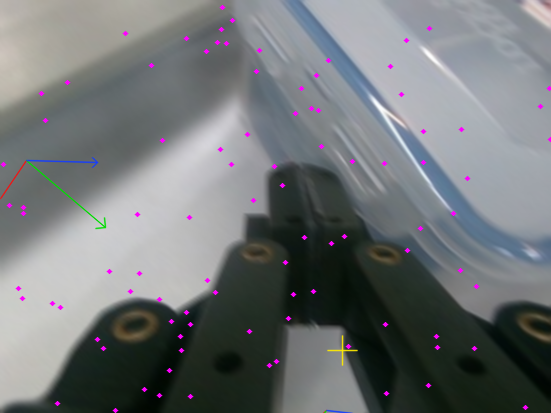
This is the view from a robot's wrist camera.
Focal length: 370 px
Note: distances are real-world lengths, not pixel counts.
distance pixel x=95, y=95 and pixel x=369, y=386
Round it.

~15 cm

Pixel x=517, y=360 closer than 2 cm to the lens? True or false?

false

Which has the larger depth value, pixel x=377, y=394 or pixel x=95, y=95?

pixel x=95, y=95

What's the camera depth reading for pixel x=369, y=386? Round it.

~7 cm

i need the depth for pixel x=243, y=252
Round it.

~8 cm

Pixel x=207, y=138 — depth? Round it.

~15 cm

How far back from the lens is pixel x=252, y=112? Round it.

~16 cm

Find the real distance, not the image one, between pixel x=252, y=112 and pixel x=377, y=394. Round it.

~12 cm

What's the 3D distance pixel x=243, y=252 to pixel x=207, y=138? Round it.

~9 cm

